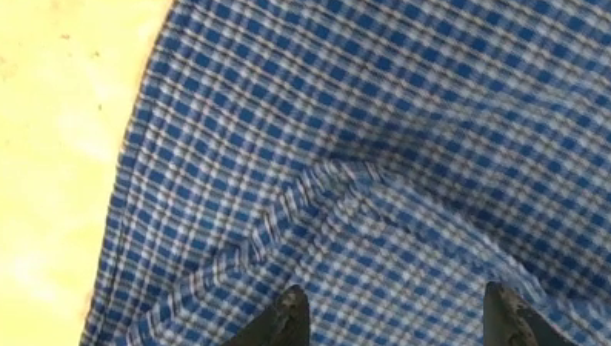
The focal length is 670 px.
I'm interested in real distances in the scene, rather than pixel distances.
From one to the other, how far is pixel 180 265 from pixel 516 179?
0.101 metres

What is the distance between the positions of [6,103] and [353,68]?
9.8 cm

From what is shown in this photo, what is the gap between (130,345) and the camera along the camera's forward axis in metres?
0.208

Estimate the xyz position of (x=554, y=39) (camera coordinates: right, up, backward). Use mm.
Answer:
(60, 32, -154)

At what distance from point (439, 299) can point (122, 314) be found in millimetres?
98

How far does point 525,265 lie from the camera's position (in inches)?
7.07

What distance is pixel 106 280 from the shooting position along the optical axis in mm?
209

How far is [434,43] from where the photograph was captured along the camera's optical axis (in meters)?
0.162

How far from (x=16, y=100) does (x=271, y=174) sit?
0.241ft

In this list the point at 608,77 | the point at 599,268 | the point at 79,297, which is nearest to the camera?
the point at 608,77

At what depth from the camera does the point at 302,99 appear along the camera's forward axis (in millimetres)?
176

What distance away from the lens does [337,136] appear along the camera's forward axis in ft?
0.582

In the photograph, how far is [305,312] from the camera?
13.5 centimetres

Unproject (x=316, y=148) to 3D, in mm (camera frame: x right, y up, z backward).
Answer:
(3, 6, -180)

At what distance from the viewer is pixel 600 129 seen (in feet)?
0.530

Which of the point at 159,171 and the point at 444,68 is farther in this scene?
the point at 159,171

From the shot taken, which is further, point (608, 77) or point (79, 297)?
point (79, 297)

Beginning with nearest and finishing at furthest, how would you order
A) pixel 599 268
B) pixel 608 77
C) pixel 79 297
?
pixel 608 77 < pixel 599 268 < pixel 79 297

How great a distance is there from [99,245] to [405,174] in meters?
0.095

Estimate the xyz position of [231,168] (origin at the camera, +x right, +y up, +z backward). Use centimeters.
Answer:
(-1.9, 0.1, -18.7)

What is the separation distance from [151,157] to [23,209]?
0.045m

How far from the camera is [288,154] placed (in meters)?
0.182

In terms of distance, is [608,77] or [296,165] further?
[296,165]
